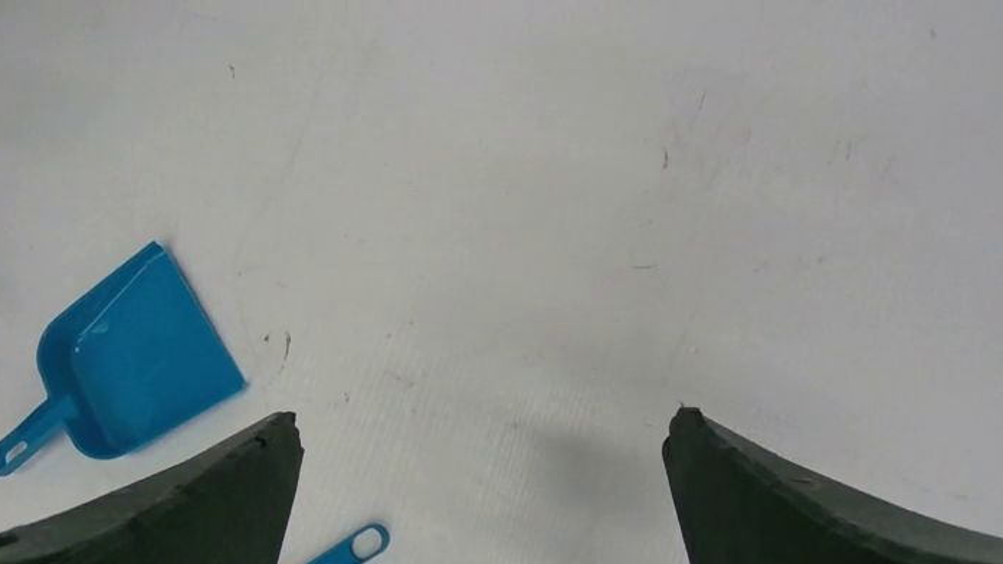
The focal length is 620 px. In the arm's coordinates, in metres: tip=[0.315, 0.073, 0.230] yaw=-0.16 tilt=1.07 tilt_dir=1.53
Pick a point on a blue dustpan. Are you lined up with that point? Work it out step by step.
Blue dustpan: at (138, 370)
Where the gripper would land if it went straight down: (570, 446)
Offset right in the picture ~ -0.295 m
Offset up in the picture ~ 0.055 m
Picture right, in the arm's axes = (cos(yaw), sin(yaw)) = (cos(-0.16), sin(-0.16)) = (0.987, -0.159)
Picture up, in the arm's axes = (-sin(yaw), cos(yaw)) = (0.159, 0.987)
Move = offset right * picture right + offset up * picture up = -0.295 * (0.987, -0.159) + 0.055 * (0.159, 0.987) = (-0.282, 0.101) m
New position = tip + move = (0.315, 0.073) + (-0.282, 0.101) = (0.033, 0.174) m
Length of the move = sqrt((-0.282)**2 + 0.101**2) = 0.300 m
Lined up (within 0.02 m)? 0.300 >= 0.02, so no
